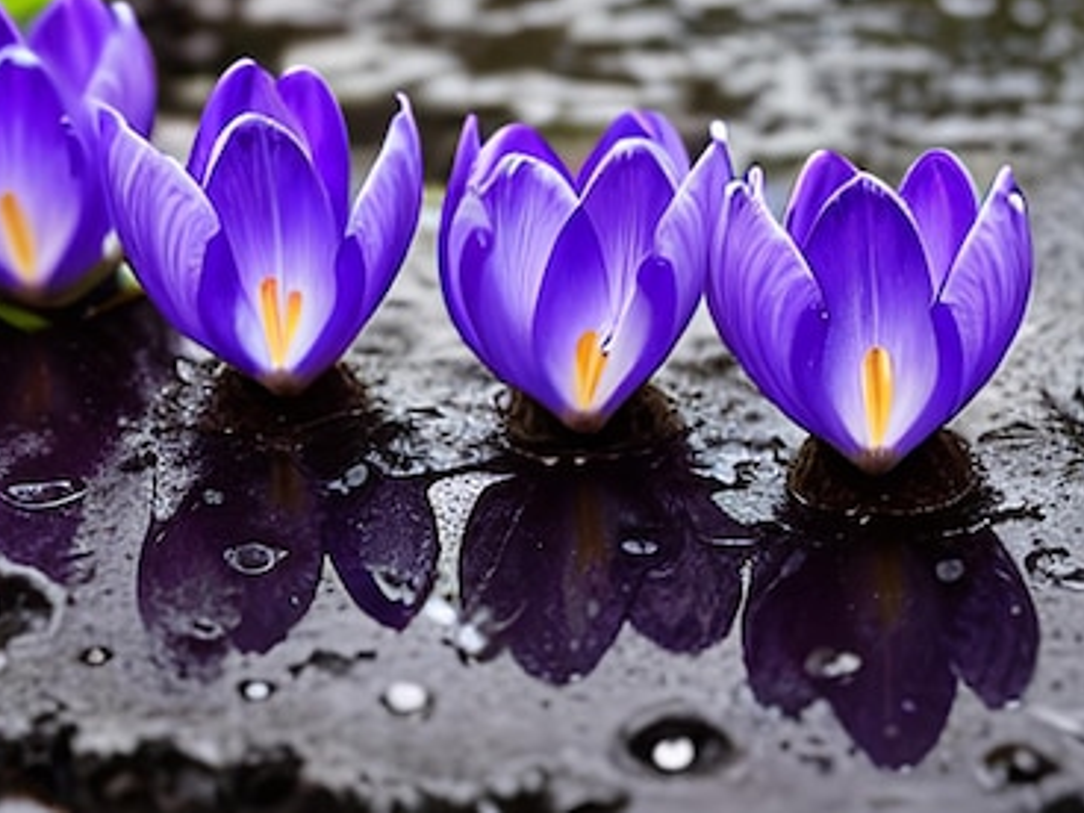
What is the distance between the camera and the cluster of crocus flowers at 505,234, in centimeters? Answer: 43.3 cm
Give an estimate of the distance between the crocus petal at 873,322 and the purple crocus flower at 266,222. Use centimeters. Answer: 8.0 cm
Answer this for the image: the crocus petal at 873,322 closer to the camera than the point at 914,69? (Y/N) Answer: Y
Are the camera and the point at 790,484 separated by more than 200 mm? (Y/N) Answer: Y
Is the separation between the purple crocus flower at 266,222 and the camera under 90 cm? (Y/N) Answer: Y
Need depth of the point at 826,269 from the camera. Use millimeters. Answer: 423 mm
